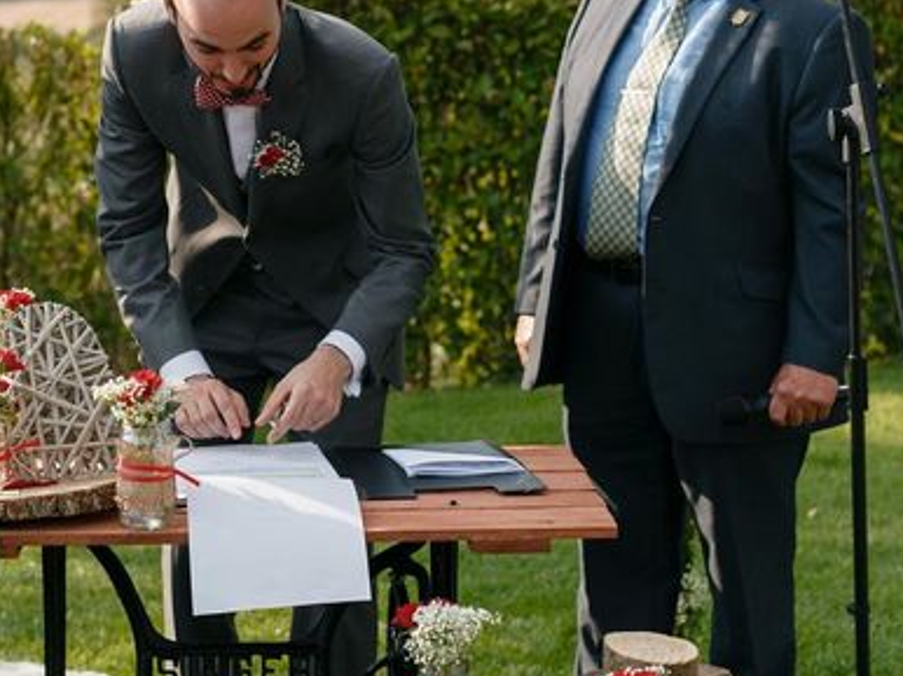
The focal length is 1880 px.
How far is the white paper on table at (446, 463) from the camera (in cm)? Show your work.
Edges: (396, 463), (518, 463)
Real size ≈ 24.0 cm
Apparent size = 518 - 396 = 122 px
Distance = focal length * real size / apparent size = 1880 * 24.0 / 122 = 369.8 cm
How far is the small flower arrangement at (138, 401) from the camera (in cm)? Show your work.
Edges: (93, 397), (173, 397)
Real size ≈ 14.0 cm
Apparent size = 173 - 93 = 80 px
Distance = focal length * real size / apparent size = 1880 * 14.0 / 80 = 329.0 cm
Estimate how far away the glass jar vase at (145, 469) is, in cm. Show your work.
Edges: (149, 422), (148, 530)
Real size ≈ 18.8 cm
Apparent size = sqrt((149 - 148)^2 + (530 - 422)^2) = 108 px
Distance = focal length * real size / apparent size = 1880 * 18.8 / 108 = 327.3 cm
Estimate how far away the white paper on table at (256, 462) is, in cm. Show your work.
Edges: (174, 459), (328, 459)
Real size ≈ 29.4 cm
Apparent size = 328 - 174 = 154 px
Distance = focal length * real size / apparent size = 1880 * 29.4 / 154 = 358.9 cm
